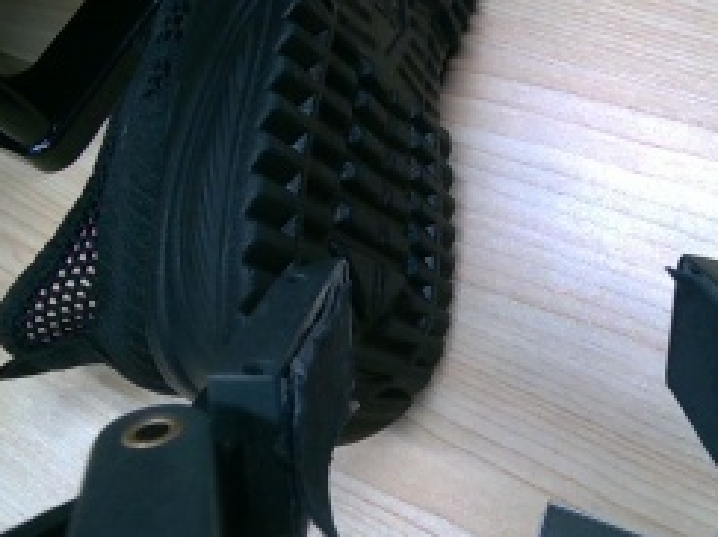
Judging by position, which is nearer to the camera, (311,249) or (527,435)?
(311,249)

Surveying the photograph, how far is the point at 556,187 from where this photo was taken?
201mm

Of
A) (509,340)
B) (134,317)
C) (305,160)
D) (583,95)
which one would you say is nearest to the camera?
(305,160)

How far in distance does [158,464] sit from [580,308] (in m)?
0.146

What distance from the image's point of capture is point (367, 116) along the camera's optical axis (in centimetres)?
16.4

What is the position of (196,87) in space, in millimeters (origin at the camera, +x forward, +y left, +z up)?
(153, 36, 42)

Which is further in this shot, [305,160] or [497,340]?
[497,340]

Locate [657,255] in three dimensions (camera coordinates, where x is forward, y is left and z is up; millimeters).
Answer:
(181, -89, 4)

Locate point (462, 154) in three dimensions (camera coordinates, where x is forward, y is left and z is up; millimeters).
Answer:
(217, -36, 39)

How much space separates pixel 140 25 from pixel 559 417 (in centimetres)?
23.2

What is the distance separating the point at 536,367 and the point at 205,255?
100mm

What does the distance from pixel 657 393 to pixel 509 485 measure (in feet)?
0.157

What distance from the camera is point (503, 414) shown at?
0.594 ft

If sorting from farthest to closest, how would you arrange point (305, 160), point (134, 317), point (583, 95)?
point (583, 95) → point (134, 317) → point (305, 160)

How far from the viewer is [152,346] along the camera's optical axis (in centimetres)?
15.2

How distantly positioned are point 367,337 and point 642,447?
0.080 m

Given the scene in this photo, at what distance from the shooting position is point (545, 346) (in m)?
0.183

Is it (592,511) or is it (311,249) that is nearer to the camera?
(311,249)

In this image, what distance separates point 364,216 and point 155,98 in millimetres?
59

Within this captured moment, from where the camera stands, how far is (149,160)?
15.9 centimetres

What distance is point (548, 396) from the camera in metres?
0.178

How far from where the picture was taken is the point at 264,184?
129mm

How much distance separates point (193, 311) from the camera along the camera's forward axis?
0.138 m
